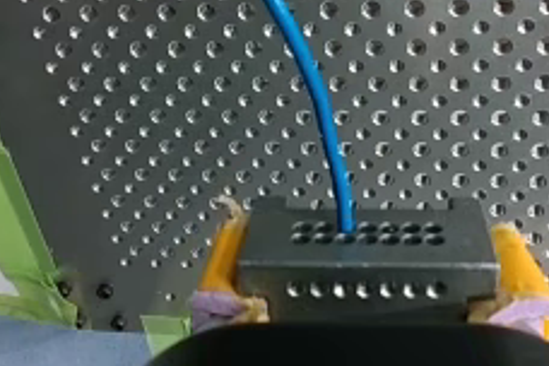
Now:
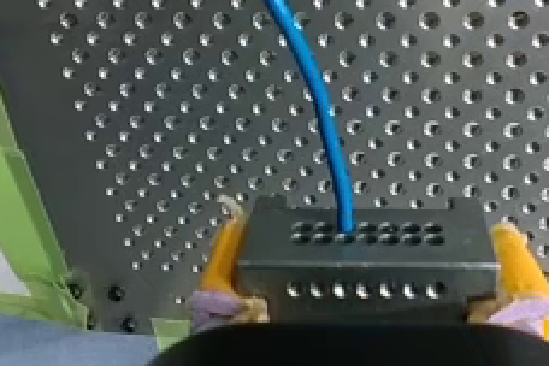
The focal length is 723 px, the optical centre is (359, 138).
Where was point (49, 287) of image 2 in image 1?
[37, 286]
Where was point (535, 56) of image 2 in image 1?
[521, 43]
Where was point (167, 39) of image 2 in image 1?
[151, 32]
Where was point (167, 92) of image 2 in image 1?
[152, 86]
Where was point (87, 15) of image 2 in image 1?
[70, 8]
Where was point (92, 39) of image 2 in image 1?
[75, 33]
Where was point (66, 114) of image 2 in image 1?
[50, 110]
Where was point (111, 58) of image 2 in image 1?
[95, 52]
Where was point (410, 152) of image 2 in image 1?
[398, 142]
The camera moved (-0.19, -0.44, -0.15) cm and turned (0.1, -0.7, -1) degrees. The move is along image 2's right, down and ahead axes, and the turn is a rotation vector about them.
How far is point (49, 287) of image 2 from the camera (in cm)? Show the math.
Same point in image 1: (37, 286)
Lens distortion: small
Without the rotation = (37, 286) rotated by (-0.1, 0.7, 1) degrees = (45, 281)
Disparity in y = 281 - 287 = -6 px, too small to triangulate
Estimated depth ~ 49.1 cm
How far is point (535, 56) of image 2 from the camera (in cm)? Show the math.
Same point in image 1: (521, 43)
Lens distortion: small
Without the rotation = (521, 43) rotated by (-0.1, 0.7, 1) degrees = (532, 47)
Disparity in y = 47 - 56 = -9 px, too small to triangulate
Estimated depth ~ 33.6 cm
